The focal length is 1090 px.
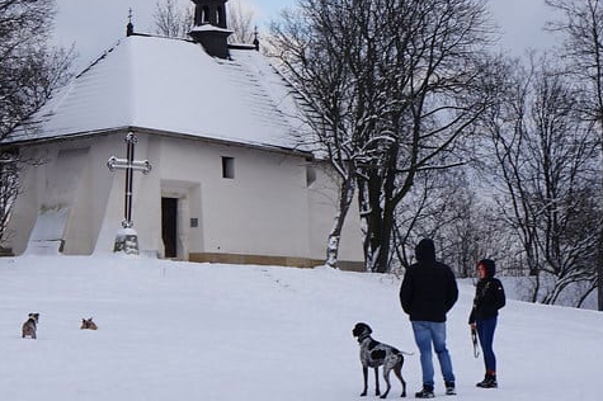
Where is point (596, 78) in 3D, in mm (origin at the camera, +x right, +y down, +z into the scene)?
(8811, -3692, 33246)

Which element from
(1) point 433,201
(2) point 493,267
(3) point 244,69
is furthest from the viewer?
(1) point 433,201

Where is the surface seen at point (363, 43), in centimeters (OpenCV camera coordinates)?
(207, -522, 3625)

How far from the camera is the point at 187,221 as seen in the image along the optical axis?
33.7 meters

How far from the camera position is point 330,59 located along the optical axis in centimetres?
3592

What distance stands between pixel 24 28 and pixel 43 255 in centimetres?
822

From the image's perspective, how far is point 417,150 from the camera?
37554 mm

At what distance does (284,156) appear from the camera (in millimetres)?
36447

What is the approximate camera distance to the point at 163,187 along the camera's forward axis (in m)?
33.3

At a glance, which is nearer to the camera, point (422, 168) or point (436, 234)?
point (422, 168)

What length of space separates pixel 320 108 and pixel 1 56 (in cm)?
1018

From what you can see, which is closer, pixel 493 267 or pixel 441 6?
pixel 493 267

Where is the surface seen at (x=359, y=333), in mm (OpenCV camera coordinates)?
(731, 1674, 14023)

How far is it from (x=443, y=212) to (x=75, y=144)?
1019 inches

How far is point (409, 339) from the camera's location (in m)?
21.0

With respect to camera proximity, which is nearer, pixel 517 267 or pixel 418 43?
pixel 418 43

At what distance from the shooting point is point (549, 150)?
47223 millimetres

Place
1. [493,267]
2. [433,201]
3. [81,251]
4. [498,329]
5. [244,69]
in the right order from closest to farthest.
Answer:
[493,267]
[498,329]
[81,251]
[244,69]
[433,201]

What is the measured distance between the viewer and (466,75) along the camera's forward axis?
3601cm

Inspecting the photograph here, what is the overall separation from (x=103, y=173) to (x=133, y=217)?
6.79 ft

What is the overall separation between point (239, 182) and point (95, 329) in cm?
1658

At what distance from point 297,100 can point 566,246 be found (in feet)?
53.3

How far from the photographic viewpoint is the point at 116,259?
91.3 feet
